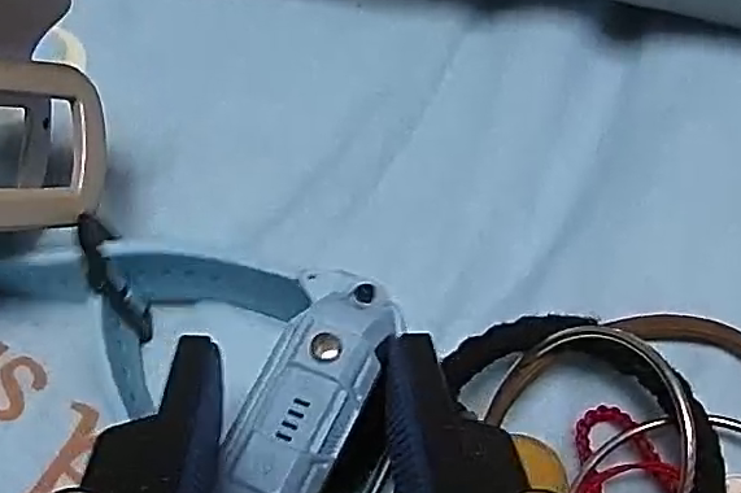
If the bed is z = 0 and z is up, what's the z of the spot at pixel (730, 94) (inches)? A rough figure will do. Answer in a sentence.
Relative to the bed, the height of the spot at pixel (730, 94) is 0 inches.

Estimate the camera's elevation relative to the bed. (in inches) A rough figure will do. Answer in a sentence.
The lens's height over the bed is 5 inches.

